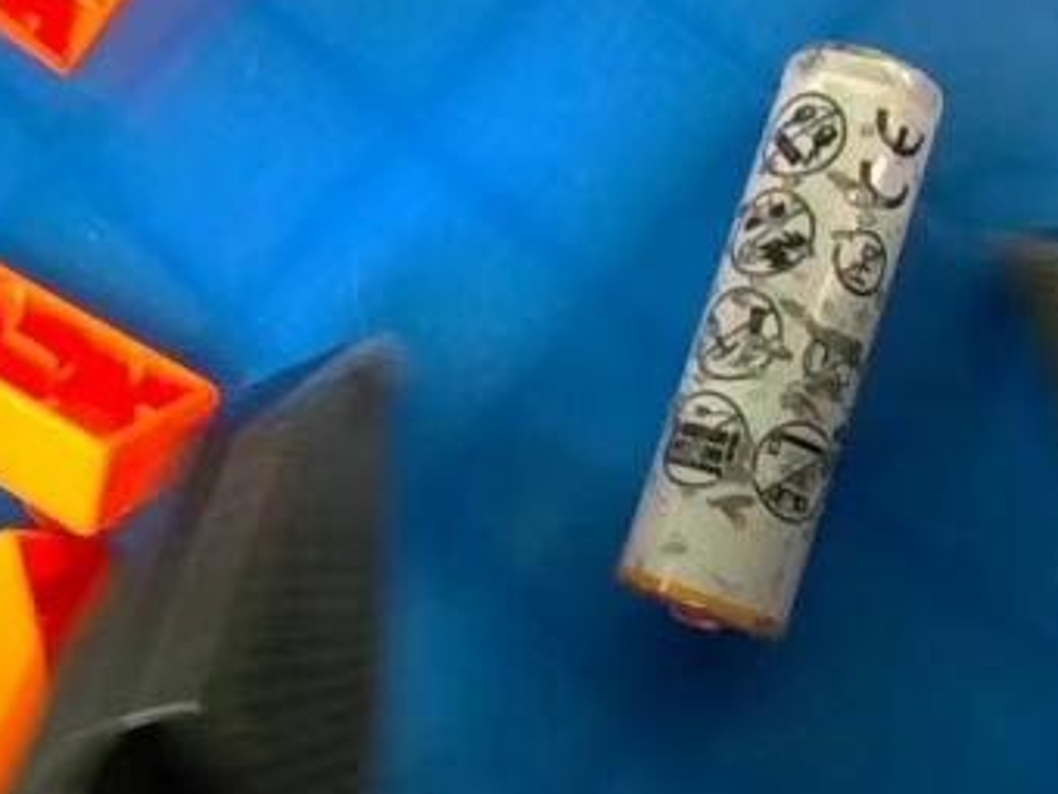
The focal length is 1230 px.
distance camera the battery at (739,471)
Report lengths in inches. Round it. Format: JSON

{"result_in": 4}

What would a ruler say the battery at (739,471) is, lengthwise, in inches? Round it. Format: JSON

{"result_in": 2}

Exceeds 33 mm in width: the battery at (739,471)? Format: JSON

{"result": false}

